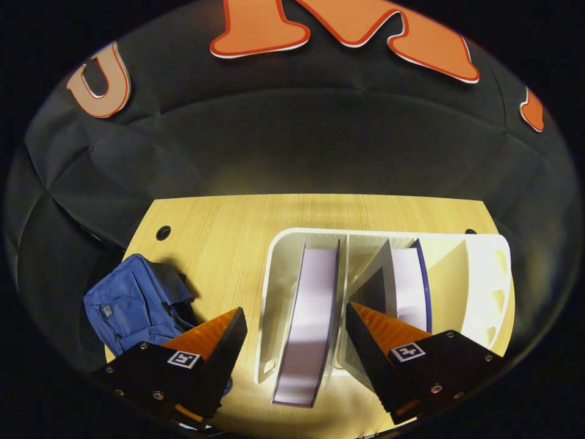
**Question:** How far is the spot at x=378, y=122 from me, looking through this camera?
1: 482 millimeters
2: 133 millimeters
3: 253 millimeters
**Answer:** 3: 253 millimeters

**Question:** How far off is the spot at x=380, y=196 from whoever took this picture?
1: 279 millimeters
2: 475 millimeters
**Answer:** 2: 475 millimeters

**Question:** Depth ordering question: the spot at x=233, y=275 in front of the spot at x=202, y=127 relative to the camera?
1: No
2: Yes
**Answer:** 1: No

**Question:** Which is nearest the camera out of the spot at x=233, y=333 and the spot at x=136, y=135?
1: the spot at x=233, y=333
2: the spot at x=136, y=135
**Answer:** 1: the spot at x=233, y=333

